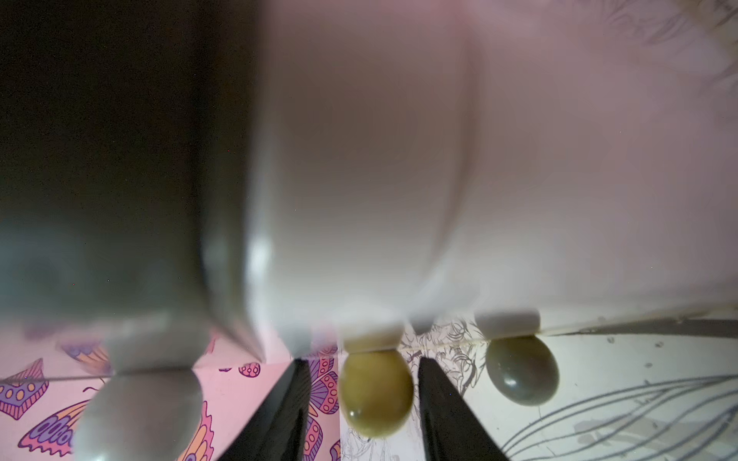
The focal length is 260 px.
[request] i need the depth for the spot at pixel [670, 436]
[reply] 0.099 metres
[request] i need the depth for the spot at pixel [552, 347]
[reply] 0.142 metres
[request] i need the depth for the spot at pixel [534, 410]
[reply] 0.149 metres
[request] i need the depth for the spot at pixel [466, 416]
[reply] 0.069 metres
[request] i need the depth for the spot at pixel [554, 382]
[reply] 0.107 metres
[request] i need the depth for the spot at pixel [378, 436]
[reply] 0.088 metres
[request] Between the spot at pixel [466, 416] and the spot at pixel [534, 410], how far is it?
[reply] 0.120 metres
